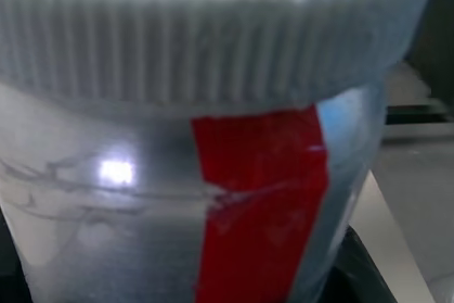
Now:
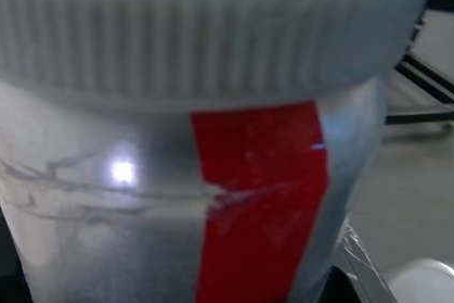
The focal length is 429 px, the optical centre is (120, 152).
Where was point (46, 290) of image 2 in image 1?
on the gripper
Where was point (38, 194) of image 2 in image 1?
on the gripper
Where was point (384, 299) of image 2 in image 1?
on the gripper
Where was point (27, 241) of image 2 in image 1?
on the gripper
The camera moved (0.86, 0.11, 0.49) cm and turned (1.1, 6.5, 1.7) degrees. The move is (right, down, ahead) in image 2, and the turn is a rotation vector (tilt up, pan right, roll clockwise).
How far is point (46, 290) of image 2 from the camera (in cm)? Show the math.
Same point in image 1: it moves with the camera, so can't triangulate
Depth ≈ 7.2 cm
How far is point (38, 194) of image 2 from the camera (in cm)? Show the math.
Same point in image 1: it moves with the camera, so can't triangulate
Depth ≈ 6.0 cm
